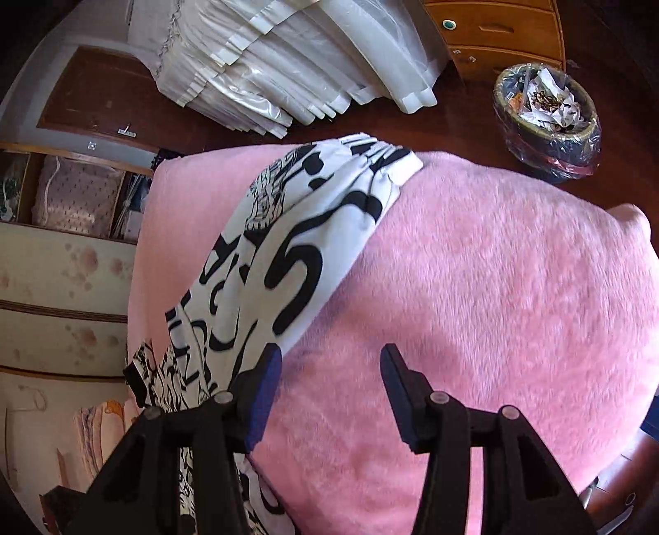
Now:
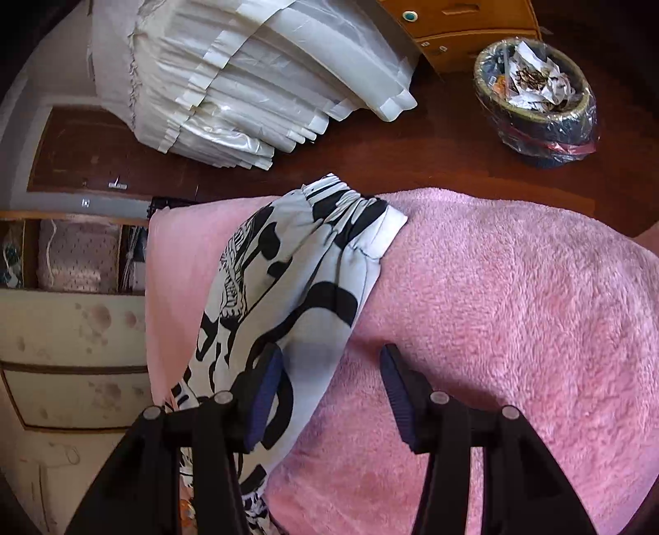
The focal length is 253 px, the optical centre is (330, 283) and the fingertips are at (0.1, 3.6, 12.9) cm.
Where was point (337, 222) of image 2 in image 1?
[371, 156]
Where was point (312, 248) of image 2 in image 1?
[350, 170]
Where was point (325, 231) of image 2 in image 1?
[363, 161]
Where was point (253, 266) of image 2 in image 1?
[295, 182]
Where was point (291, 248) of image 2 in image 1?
[333, 169]
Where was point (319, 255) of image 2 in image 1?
[356, 174]
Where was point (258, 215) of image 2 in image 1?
[300, 149]
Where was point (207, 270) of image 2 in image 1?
[230, 199]
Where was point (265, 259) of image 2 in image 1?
[308, 175]
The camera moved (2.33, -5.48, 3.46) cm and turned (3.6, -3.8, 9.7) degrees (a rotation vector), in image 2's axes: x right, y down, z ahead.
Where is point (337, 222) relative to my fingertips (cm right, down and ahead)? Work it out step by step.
Same point in image 1: (371, 156)
Lens distortion: too large to triangulate
Depth ≈ 13.7 cm
Right of the camera = (x − centre x) × depth ÷ focal length = (337 − 330) × 13.7 ÷ 253 = 0.4 cm
Down from the camera = (y − centre y) × depth ÷ focal length = (222 − 283) × 13.7 ÷ 253 = -3.3 cm
From the fingertips = (right, down, depth) − fingertips = (0.4, -3.3, 13.7) − (0.1, 3.6, 12.9) = (0.3, -6.9, 0.8) cm
If I closed now, would that point be between the fingertips? no
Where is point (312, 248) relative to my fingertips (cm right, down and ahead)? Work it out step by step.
Same point in image 1: (350, 170)
Lens distortion: too large to triangulate
Depth ≈ 13.5 cm
Right of the camera = (x − centre x) × depth ÷ focal length = (312 − 330) × 13.5 ÷ 253 = -1.0 cm
Down from the camera = (y − centre y) × depth ÷ focal length = (248 − 283) × 13.5 ÷ 253 = -1.9 cm
From the fingertips = (right, down, depth) − fingertips = (-1.0, -1.9, 13.5) − (0.1, 3.6, 12.9) = (-1.1, -5.5, 0.6) cm
If I closed now, would that point be between the fingertips? no
